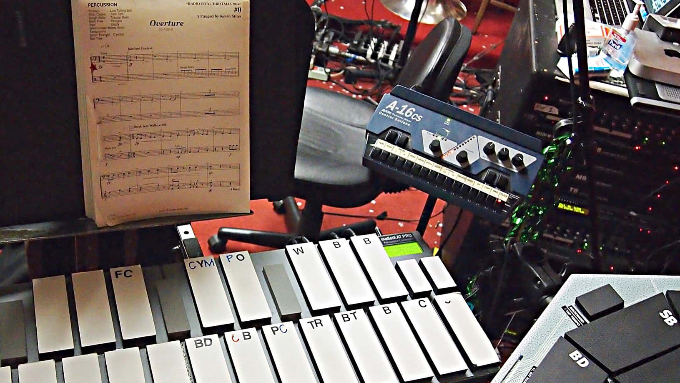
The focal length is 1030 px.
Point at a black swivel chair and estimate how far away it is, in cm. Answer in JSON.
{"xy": [347, 144], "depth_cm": 287.9}
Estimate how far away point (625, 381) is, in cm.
189.1
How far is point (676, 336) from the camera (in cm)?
194.8
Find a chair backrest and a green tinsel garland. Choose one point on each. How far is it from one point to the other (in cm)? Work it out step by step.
Chair backrest: pixel (437, 60), depth ~ 260.4 cm
Green tinsel garland: pixel (541, 193), depth ~ 264.6 cm
Offset across the image ~ 43.0 cm
Depth offset = 264.6 - 260.4 = 4.2 cm
Straight-line distance = sqrt(offset across the image**2 + depth offset**2) = sqrt(43.0**2 + 4.2**2) = 43.2 cm
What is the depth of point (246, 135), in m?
2.136
